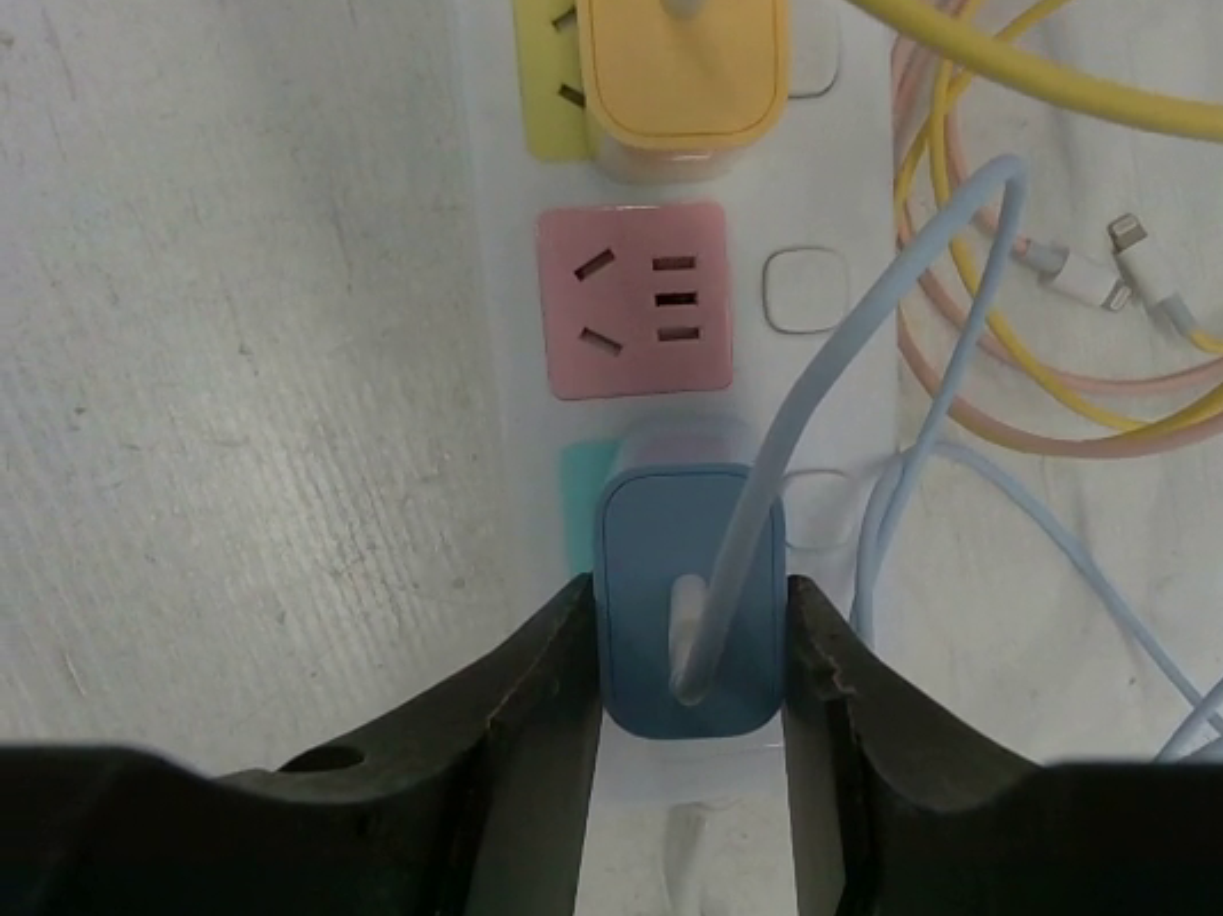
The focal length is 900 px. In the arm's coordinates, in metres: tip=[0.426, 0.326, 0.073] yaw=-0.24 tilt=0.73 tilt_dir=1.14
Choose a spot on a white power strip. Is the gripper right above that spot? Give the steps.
White power strip: at (811, 188)
Where the gripper would land: (695, 594)
Gap right in the image: about 0.024 m
Gap up in the image: about 0.069 m
Image right, in the arm's axes = (cos(yaw), sin(yaw)) = (cos(-0.24), sin(-0.24)) = (0.971, -0.238)
Image up, in the arm's axes = (-sin(yaw), cos(yaw)) = (0.238, 0.971)
Move = gap right * image right + gap up * image up = 0.024 * (0.971, -0.238) + 0.069 * (0.238, 0.971) = (0.040, 0.061) m
Target = tip + move = (0.426, 0.326) + (0.040, 0.061) = (0.466, 0.387) m
Distance to move = sqrt(0.040^2 + 0.061^2) = 0.073 m
Lined up (within 0.02 m)? 0.073 >= 0.02, so no
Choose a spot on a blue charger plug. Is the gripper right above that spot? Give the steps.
Blue charger plug: at (679, 475)
Where the gripper would land: (695, 594)
Gap right in the image: about -0.005 m
Gap up in the image: about 0.022 m
Image right, in the arm's axes = (cos(yaw), sin(yaw)) = (cos(-0.24), sin(-0.24)) = (0.971, -0.238)
Image up, in the arm's axes = (-sin(yaw), cos(yaw)) = (0.238, 0.971)
Move = gap right * image right + gap up * image up = -0.005 * (0.971, -0.238) + 0.022 * (0.238, 0.971) = (0.000, 0.023) m
Target = tip + move = (0.426, 0.326) + (0.000, 0.023) = (0.426, 0.349) m
Distance to move = sqrt(0.000^2 + 0.023^2) = 0.023 m
Lined up (within 0.02 m)? 0.023 >= 0.02, so no
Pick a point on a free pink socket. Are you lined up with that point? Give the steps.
Free pink socket: at (633, 275)
Where the gripper would land: (695, 594)
Gap right in the image: about -0.009 m
Gap up in the image: about 0.052 m
Image right, in the arm's axes = (cos(yaw), sin(yaw)) = (cos(-0.24), sin(-0.24)) = (0.971, -0.238)
Image up, in the arm's axes = (-sin(yaw), cos(yaw)) = (0.238, 0.971)
Move = gap right * image right + gap up * image up = -0.009 * (0.971, -0.238) + 0.052 * (0.238, 0.971) = (0.004, 0.053) m
Target = tip + move = (0.426, 0.326) + (0.004, 0.053) = (0.430, 0.379) m
Distance to move = sqrt(0.004^2 + 0.053^2) = 0.053 m
Lined up (within 0.02 m)? 0.053 >= 0.02, so no
